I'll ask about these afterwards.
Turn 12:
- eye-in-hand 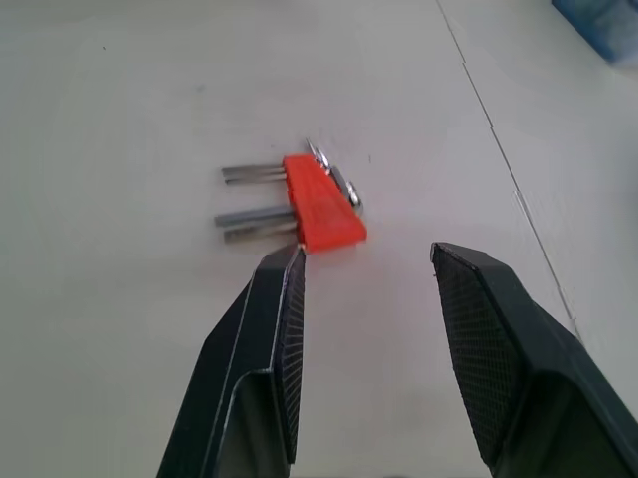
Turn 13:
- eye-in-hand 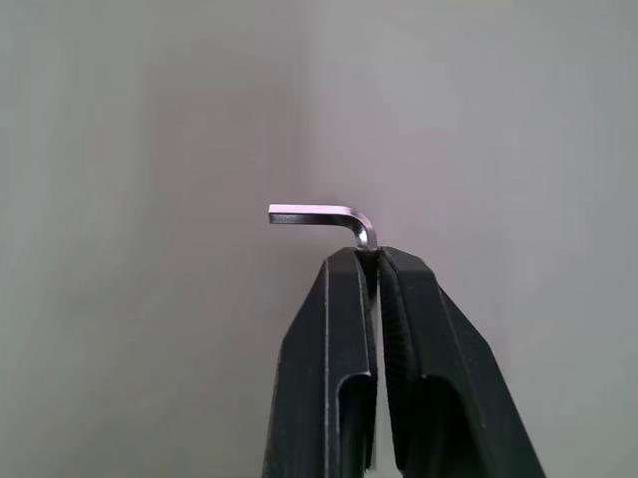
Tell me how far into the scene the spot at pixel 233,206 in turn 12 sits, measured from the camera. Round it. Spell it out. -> seventeen centimetres
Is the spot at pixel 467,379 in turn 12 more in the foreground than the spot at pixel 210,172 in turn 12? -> yes
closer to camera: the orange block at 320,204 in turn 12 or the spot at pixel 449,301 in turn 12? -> the spot at pixel 449,301 in turn 12
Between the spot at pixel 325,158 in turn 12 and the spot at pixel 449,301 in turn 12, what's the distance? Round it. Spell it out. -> thirteen centimetres
